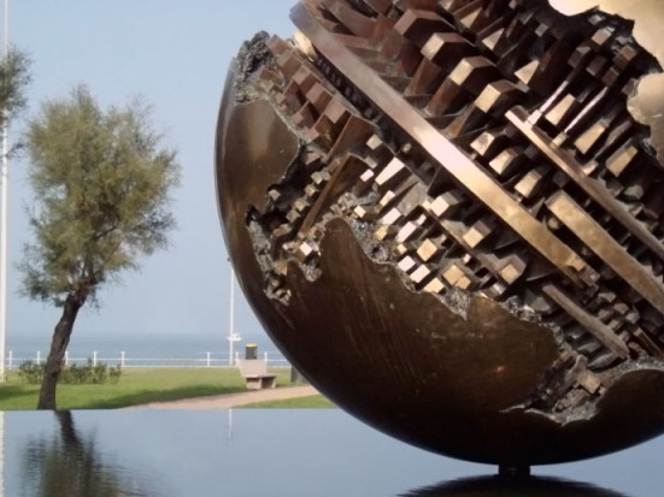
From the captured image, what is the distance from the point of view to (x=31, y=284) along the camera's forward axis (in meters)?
30.2

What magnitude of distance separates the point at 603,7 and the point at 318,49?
1789 millimetres

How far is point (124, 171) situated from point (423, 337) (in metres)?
23.6

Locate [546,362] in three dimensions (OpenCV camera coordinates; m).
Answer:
(1.24, 0.67, 7.49)

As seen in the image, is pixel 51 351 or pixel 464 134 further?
pixel 51 351

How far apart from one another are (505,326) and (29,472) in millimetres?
4241

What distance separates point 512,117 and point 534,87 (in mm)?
251

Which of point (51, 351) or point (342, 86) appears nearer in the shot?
point (342, 86)

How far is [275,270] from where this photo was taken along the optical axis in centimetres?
820

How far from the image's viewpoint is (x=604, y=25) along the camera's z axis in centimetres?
732

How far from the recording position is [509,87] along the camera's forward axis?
296 inches

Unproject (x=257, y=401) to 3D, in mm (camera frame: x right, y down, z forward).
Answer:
(-1594, 3272, 27211)

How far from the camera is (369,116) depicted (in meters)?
7.94

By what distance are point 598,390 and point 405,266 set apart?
1357 millimetres

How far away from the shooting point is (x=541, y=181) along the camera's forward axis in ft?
24.5

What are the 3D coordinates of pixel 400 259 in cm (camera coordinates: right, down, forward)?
(40, 6, 755)

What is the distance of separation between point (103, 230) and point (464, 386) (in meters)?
23.6

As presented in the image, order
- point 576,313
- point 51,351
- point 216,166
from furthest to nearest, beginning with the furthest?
point 51,351 > point 216,166 > point 576,313

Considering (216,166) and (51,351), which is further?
(51,351)

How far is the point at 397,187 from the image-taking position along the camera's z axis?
7706 mm

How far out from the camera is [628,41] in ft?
24.0

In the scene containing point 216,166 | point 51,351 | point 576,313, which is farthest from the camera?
point 51,351

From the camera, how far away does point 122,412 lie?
15.6 m
